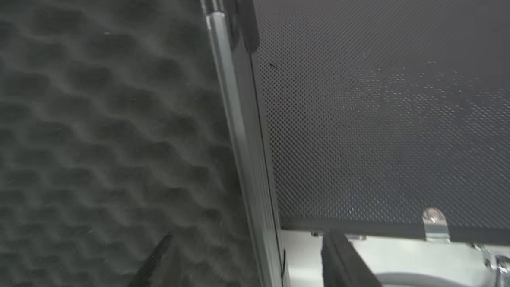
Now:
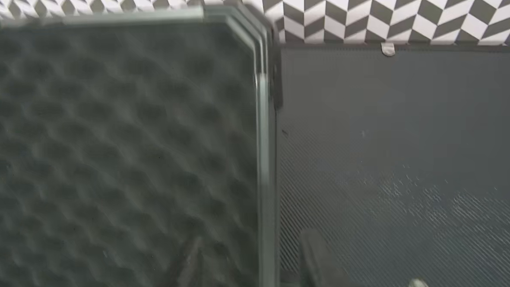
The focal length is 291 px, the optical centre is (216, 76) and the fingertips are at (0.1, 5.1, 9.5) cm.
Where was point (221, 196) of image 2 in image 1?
[199, 161]
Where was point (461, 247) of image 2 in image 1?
[476, 166]
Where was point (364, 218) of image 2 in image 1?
[370, 150]
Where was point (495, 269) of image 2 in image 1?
out of view
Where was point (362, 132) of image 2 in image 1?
[363, 50]
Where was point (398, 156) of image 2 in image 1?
[404, 73]
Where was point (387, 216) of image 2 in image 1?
[394, 144]
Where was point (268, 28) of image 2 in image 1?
out of view
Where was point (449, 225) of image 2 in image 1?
[464, 145]
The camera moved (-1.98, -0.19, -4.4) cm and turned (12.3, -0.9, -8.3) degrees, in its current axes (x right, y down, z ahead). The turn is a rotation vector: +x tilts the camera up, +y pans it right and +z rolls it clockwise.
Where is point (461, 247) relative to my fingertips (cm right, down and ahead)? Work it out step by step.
Match in image 1: (476, 166)
Lens distortion: small, but non-square pixels can throw off triangulation
Estimated depth ~ 20.7 cm
Right of the camera ~ 17.4 cm
Down from the camera ~ 11.4 cm
Offset = (right, down, depth) - fingertips = (17.4, 11.4, 20.7) - (0.1, 5.1, 9.5) = (17.3, 6.3, 11.2) cm
Between the fingers? no
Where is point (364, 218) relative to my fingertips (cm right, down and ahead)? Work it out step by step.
Match in image 1: (370, 150)
Lens distortion: small, but non-square pixels can throw off triangulation
Estimated depth ~ 22.0 cm
Right of the camera ~ 11.2 cm
Down from the camera ~ 10.0 cm
Offset = (right, down, depth) - fingertips = (11.2, 10.0, 22.0) - (0.1, 5.1, 9.5) = (11.1, 4.9, 12.5) cm
Between the fingers? no
